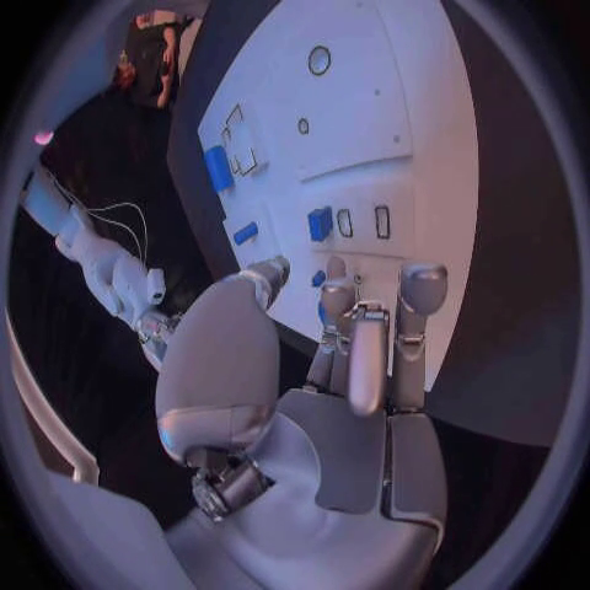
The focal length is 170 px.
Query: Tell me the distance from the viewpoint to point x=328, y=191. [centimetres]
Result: 15.0 centimeters
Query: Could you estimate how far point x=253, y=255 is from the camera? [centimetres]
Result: 28.4 centimeters
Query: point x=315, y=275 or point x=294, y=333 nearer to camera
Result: Point x=315, y=275
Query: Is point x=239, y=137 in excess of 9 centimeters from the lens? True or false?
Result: True
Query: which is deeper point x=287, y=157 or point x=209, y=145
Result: Point x=209, y=145
